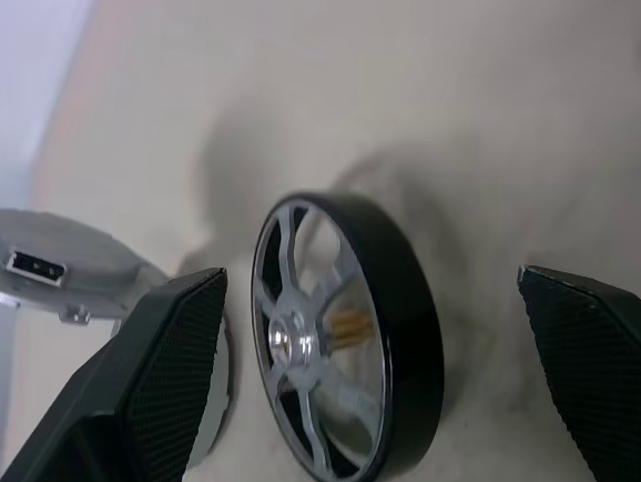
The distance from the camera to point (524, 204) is 0.105 m.
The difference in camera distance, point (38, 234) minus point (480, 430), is 0.055 m.
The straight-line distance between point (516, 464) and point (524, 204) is 0.059 m.
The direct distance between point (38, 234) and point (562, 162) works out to 0.172 m.
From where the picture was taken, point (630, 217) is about 0.091 m away.
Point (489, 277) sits 0.110 m from the camera.
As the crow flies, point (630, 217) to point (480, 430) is 0.059 m.
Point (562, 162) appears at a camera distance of 0.100 m.
